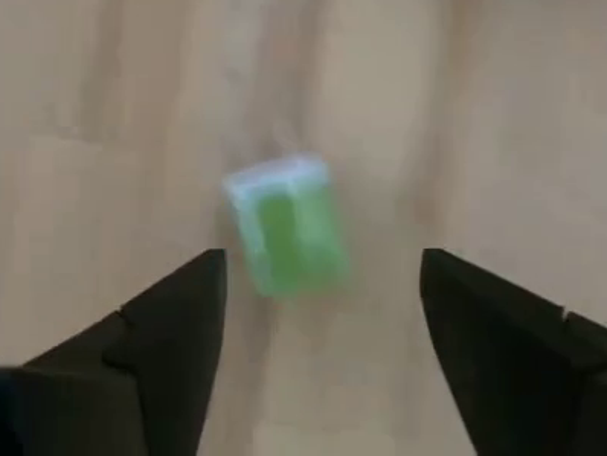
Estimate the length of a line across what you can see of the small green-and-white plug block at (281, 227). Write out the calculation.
Actual span ≈ 2.8 cm
Edges: (240, 237), (336, 216)
Span in pixels = sqrt((336 - 240)^2 + (237 - 216)^2) = 98 px
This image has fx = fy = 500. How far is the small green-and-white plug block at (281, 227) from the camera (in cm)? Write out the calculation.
Depth = focal length * actual span / span in pixels = 500 * 2.8 / 98 = 14.3 cm
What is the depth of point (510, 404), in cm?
7.2
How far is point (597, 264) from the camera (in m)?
0.164
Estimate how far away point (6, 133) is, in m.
0.168
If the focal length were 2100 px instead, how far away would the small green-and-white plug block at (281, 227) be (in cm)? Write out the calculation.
Depth = focal length * actual span / span in pixels = 2100 * 2.8 / 98 = 60.0 cm
